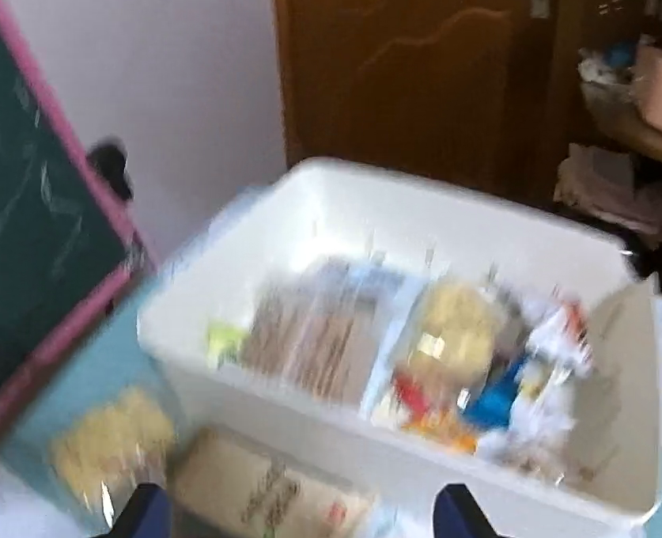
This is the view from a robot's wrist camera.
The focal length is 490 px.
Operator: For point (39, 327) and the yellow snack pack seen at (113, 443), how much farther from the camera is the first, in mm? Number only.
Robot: 280
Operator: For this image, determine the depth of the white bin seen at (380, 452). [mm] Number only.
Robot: 224
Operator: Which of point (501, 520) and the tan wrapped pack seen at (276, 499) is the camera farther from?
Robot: tan wrapped pack seen at (276, 499)
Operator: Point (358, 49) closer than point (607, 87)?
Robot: no
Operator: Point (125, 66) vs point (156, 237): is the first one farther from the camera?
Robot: no
